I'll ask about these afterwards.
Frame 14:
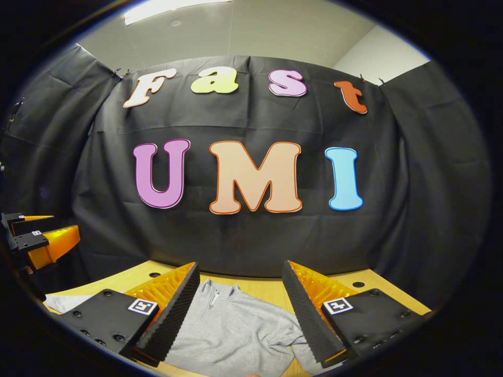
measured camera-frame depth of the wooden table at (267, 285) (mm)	586
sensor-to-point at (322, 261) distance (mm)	632
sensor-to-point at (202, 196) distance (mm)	676
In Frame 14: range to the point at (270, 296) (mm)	498
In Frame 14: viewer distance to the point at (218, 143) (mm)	685
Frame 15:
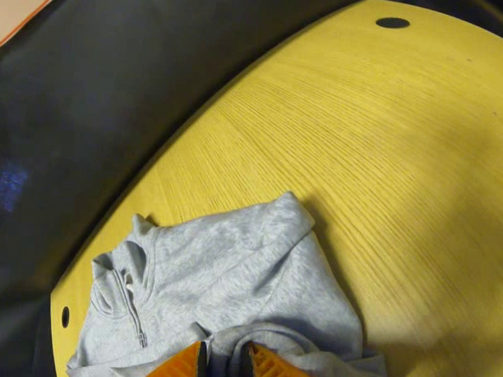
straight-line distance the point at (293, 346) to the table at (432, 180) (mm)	167
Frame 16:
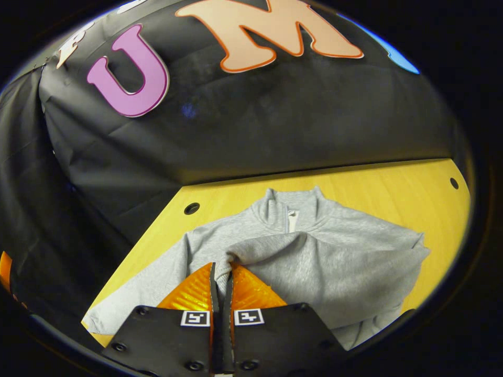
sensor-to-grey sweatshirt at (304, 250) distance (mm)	197
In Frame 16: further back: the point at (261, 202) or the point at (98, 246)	point at (98, 246)
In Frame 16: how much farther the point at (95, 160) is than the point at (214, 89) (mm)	111
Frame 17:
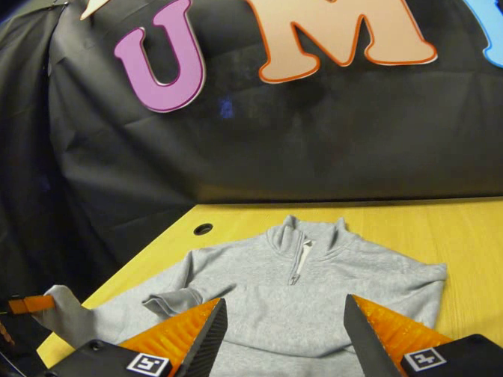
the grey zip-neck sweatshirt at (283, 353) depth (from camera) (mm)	224
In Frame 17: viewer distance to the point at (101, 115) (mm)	656
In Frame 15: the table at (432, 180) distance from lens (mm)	171
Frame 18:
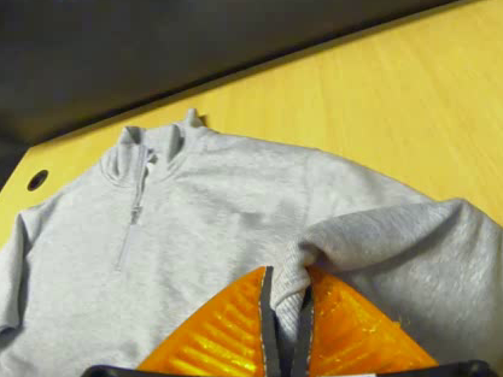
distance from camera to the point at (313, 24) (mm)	506
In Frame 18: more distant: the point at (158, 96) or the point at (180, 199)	point at (158, 96)
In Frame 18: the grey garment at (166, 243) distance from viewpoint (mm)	392
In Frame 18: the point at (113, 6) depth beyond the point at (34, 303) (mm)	75
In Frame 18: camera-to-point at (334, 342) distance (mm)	102
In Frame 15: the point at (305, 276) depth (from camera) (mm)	153
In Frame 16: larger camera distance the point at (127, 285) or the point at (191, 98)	point at (191, 98)
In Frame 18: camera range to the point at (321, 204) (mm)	332
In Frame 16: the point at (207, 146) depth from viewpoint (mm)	458
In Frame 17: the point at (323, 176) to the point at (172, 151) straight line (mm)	432
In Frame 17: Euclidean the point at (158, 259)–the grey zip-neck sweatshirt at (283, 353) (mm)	429
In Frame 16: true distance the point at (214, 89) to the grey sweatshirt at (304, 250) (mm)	417
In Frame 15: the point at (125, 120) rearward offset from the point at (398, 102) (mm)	121
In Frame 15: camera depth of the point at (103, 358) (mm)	263
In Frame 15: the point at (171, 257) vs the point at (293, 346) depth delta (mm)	148
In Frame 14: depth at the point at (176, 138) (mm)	676
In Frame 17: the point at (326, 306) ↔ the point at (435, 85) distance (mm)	505
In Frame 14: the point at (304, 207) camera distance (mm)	667
